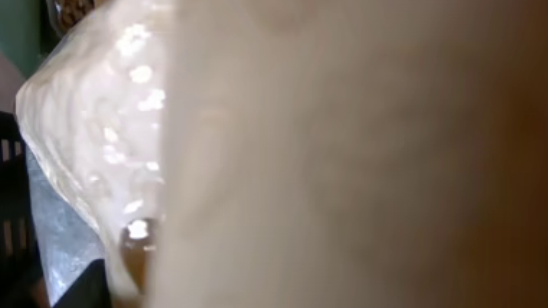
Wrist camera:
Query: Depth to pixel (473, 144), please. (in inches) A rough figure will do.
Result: 4
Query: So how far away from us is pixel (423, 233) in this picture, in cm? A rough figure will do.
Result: 10
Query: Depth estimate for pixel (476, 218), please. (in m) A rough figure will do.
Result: 0.09
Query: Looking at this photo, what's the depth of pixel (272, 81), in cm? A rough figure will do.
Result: 12
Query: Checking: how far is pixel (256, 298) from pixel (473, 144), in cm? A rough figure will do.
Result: 5
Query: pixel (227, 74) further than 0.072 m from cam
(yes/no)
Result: yes
